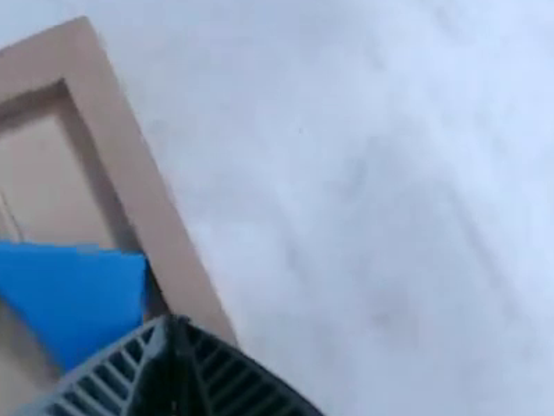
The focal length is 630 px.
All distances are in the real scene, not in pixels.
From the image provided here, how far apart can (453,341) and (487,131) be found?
4.7 centimetres

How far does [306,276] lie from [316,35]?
0.055m

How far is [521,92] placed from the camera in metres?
0.150

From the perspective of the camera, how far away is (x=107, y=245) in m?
0.136

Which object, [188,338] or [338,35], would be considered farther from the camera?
[338,35]

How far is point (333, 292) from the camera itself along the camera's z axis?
5.38 inches

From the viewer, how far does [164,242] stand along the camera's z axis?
13.5cm

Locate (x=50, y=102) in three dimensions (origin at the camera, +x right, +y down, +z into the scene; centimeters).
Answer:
(-5.1, -2.4, 13.9)

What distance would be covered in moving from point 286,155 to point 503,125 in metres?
0.049

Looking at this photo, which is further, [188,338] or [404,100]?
[404,100]

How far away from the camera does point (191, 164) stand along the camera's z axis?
0.450 ft

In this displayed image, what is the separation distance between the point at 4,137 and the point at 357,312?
0.286 feet

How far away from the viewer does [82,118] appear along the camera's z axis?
137mm

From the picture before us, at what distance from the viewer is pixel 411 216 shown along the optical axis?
0.142 meters

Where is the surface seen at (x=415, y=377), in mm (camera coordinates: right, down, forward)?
(29, 36, 136)

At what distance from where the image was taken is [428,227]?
0.465ft

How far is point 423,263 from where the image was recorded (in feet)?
0.461

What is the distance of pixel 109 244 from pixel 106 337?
21 millimetres

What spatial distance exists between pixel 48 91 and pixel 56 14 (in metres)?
0.018

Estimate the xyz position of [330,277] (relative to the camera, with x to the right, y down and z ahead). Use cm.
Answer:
(1.1, 1.5, 13.7)
